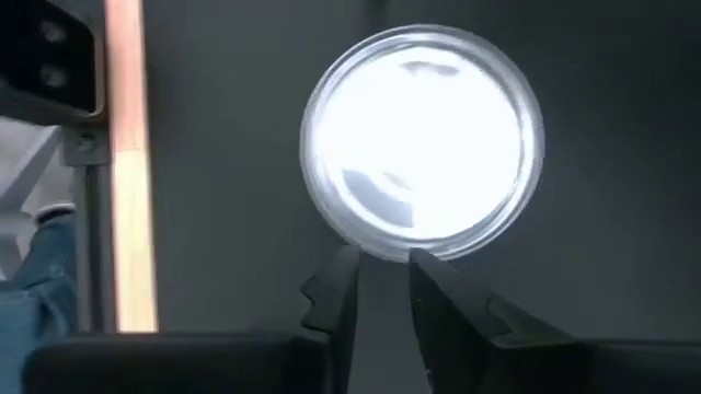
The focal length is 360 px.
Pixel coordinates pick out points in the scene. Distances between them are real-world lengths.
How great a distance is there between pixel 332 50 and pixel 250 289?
0.386 ft

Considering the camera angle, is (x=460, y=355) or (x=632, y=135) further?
(x=632, y=135)

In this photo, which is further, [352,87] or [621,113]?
[621,113]

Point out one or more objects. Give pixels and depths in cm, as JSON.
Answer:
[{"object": "lone tin", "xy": [422, 142], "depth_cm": 13.1}]

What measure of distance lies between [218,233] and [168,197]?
0.030m

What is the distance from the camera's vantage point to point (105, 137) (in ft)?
0.555

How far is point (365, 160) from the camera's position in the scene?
13.0cm

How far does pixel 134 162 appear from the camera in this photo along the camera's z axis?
0.552 feet

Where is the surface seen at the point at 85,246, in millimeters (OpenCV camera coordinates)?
(-126, 23, 167)

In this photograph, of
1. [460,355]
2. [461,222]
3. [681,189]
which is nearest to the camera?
[460,355]

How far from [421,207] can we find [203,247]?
4.10 inches

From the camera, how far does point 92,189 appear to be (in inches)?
6.66

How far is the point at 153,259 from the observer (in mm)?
167

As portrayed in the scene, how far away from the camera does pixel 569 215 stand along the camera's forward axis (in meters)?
0.158

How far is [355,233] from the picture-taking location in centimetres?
12.8

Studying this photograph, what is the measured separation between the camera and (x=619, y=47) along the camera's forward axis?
0.158 metres

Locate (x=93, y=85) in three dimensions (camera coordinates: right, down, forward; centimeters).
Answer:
(-11.7, -5.1, 15.9)

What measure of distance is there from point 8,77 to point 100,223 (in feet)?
0.233
